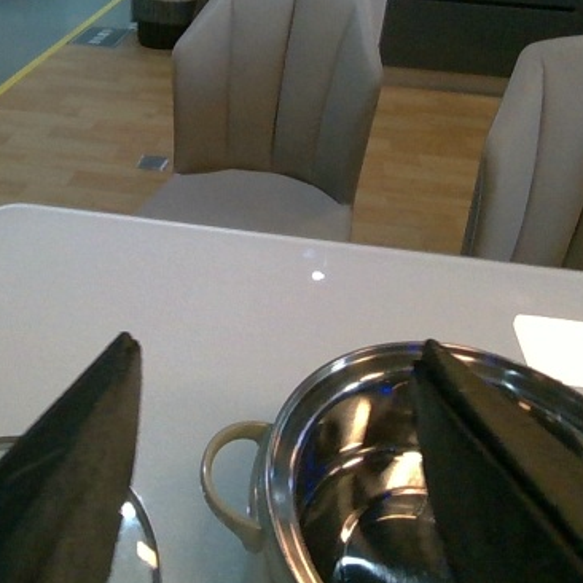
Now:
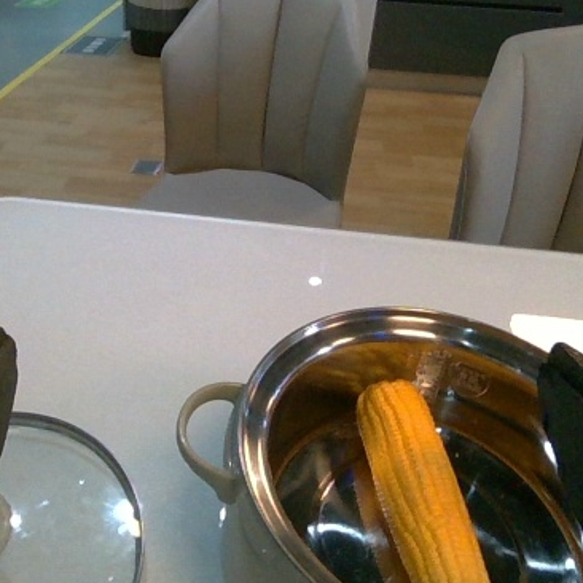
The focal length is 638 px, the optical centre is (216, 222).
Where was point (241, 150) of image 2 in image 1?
[250, 151]
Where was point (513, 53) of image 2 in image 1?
[533, 62]
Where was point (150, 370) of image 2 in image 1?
[165, 391]
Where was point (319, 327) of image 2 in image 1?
[346, 362]
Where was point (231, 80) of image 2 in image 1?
[242, 80]
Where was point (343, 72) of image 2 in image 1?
[356, 75]
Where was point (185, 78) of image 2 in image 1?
[196, 79]
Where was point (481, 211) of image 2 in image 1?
[496, 220]
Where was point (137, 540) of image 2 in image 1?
[154, 572]
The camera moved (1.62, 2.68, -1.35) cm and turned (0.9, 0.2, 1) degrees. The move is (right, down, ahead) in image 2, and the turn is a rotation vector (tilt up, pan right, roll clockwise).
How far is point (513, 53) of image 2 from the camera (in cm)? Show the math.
In image 1: (533, 62)
Lens distortion: small
Without the rotation = (533, 62) rotated by (-0.9, -0.2, -1) degrees = (526, 67)
Shift in y = 67 - 53 = 14 px
Pixels from centre = 67 - 222 = -155 px
Depth = (focal length * move down - pixels from centre * move ahead) / shift = (638 * 2.68 - (-155) * (-1.35)) / 14 = (1709.84 - 209.25) / 14 = 1500.59 / 14 = 107.2 cm
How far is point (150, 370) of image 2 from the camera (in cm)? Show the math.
In image 1: (165, 391)
Lens distortion: small
Without the rotation = (165, 391) rotated by (-0.9, -0.2, -1) degrees = (166, 403)
Shift in y = 403 - 370 = 33 px
Pixels from centre = 403 - 222 = 181 px
Depth = (focal length * move down - pixels from centre * move ahead) / shift = (638 * 2.68 - 181 * (-1.35)) / 33 = (1709.84 - (-244.35)) / 33 = 1954.19 / 33 = 59.2 cm
